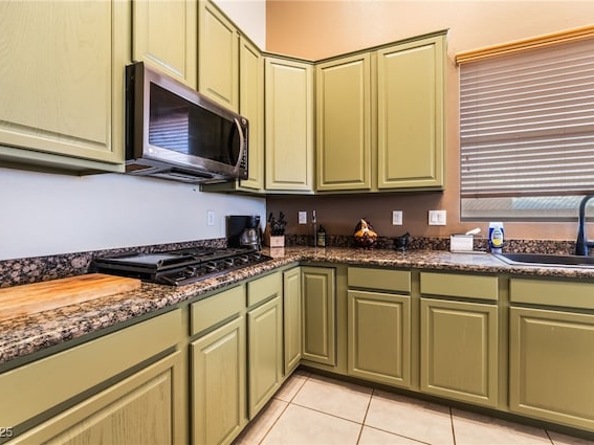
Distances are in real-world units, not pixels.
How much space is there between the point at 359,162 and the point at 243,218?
1017 millimetres

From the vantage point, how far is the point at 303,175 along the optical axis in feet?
7.86

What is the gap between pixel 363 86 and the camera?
2.26m

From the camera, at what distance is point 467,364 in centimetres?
174

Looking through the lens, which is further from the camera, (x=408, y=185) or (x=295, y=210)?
(x=295, y=210)

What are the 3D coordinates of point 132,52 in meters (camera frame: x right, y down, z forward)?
(-0.69, -0.71, 1.21)

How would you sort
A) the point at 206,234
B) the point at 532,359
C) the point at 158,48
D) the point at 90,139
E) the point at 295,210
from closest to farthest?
the point at 90,139, the point at 158,48, the point at 532,359, the point at 206,234, the point at 295,210

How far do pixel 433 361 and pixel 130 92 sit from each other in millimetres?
2136

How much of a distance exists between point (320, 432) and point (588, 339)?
1.44 metres

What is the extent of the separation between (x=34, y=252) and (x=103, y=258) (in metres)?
0.26

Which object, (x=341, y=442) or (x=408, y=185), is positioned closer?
(x=341, y=442)

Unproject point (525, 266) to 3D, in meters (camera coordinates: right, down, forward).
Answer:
(1.24, 0.24, 1.64)

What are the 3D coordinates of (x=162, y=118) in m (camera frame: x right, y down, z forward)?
(-0.59, -0.45, 1.27)

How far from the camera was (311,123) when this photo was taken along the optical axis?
7.99 ft

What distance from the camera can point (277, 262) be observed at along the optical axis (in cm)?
176

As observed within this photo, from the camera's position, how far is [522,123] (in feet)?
7.25

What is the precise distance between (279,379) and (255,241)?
96 cm

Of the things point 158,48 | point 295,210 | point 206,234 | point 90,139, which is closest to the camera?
point 90,139

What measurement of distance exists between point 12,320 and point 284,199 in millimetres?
2247

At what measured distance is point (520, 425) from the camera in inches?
66.5

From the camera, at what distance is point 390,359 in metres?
1.91

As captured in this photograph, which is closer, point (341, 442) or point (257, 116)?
point (341, 442)

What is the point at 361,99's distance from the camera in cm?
226
